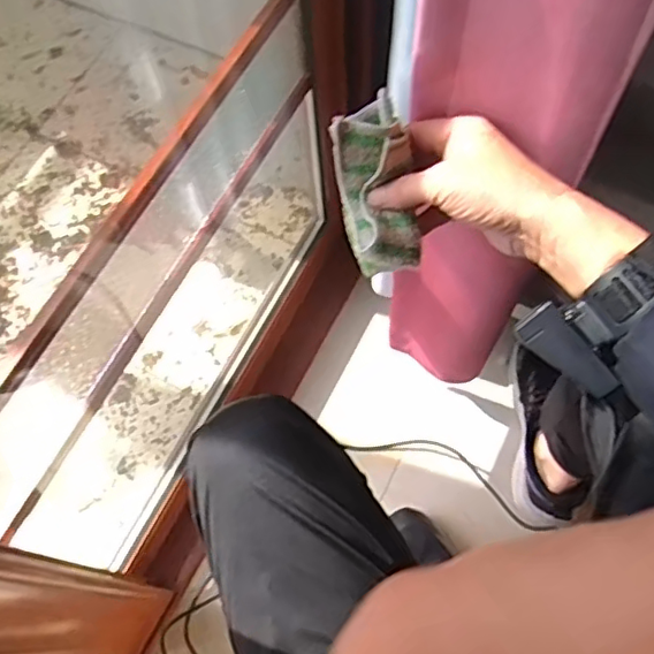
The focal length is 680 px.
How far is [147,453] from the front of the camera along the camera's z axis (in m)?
0.99

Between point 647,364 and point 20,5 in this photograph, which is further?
point 20,5

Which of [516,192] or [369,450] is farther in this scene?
[369,450]

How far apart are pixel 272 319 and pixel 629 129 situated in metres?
0.49

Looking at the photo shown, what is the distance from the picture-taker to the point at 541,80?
1.337 ft

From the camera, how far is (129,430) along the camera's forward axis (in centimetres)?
100.5

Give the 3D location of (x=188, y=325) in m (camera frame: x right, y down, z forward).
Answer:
(-0.216, -0.003, 1.053)

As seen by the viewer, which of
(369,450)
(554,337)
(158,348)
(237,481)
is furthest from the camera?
(158,348)

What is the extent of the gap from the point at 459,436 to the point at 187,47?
90.5cm

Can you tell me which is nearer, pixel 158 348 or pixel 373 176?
pixel 373 176

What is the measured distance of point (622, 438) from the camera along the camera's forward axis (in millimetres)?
452

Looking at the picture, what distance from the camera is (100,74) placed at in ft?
4.24

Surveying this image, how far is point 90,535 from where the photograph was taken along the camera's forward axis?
935mm

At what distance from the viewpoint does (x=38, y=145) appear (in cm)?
123.4

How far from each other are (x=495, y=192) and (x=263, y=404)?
238 millimetres

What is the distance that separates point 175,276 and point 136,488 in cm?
47.0

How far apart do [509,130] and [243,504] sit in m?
0.32

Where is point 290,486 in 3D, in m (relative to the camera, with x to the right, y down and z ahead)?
(-0.026, 0.116, 0.490)

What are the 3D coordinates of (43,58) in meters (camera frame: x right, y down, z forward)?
(-0.552, -0.523, 1.313)

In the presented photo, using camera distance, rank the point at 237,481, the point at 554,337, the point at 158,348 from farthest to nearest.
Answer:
1. the point at 158,348
2. the point at 237,481
3. the point at 554,337

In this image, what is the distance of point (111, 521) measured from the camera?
955 millimetres

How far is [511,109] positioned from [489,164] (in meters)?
0.04

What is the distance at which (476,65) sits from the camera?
0.42m
